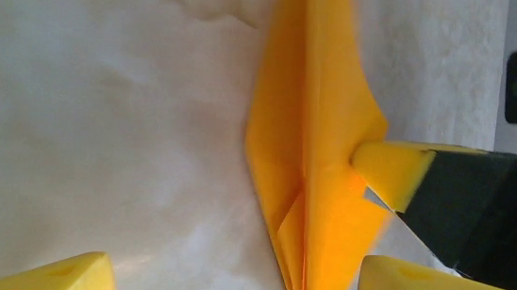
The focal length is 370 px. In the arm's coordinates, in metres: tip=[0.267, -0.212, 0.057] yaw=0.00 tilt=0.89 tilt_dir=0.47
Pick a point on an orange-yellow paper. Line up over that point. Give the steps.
Orange-yellow paper: pixel (313, 111)
Spot straight below the gripper: (140, 232)
Offset right in the image: about 0.091 m
Offset up in the image: about 0.039 m
Image right, in the arm's axes = (cos(yaw), sin(yaw)) = (cos(0.00), sin(0.00)) = (1.000, 0.000)
Image up, in the arm's axes = (-sin(yaw), cos(yaw)) = (0.000, 1.000)
Move = offset right * image right + offset up * image up = 0.091 * (1.000, 0.000) + 0.039 * (0.000, 1.000) = (0.091, 0.039) m
New position = tip + move = (0.267, -0.212) + (0.091, 0.039) = (0.358, -0.173) m
Distance to move = sqrt(0.091^2 + 0.039^2) = 0.099 m
Lined up already (within 0.02 m)? 0.099 >= 0.02, so no
